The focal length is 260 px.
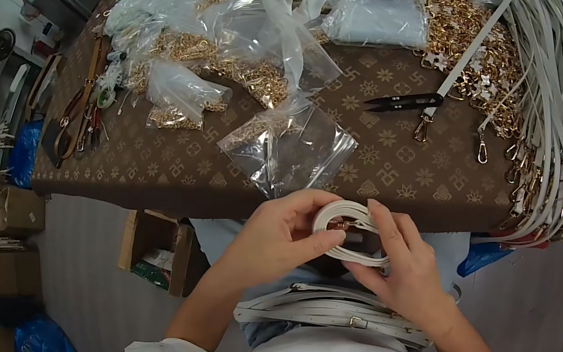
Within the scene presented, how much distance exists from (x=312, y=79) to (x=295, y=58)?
0.126 feet

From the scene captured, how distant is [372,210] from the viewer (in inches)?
9.23

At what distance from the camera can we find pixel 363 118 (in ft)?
1.029

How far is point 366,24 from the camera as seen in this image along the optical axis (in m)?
0.322

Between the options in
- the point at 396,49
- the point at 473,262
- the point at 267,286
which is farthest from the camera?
the point at 473,262

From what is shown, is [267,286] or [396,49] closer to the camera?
[396,49]

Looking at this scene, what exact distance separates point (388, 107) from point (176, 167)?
30.1 cm

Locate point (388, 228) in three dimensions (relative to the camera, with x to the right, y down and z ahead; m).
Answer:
(0.097, 0.047, 0.222)

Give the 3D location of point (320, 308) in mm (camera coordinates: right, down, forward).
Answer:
(58, 206, 367)

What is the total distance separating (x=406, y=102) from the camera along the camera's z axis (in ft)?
0.979

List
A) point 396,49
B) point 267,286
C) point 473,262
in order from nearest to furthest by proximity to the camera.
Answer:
point 396,49 → point 267,286 → point 473,262

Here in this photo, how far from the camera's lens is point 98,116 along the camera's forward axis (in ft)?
1.432

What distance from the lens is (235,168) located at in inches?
13.28

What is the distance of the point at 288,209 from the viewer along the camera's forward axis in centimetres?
23.3

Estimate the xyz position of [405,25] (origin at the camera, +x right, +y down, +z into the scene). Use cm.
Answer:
(16.9, -22.0, 30.0)

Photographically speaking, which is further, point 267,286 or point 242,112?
point 267,286

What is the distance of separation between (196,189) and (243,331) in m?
0.321

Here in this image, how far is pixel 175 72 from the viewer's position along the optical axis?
362 millimetres

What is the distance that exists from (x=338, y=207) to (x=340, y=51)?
0.771 ft

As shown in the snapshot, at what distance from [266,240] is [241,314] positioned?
331mm

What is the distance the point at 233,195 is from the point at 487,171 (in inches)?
13.17

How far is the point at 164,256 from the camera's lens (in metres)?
1.054
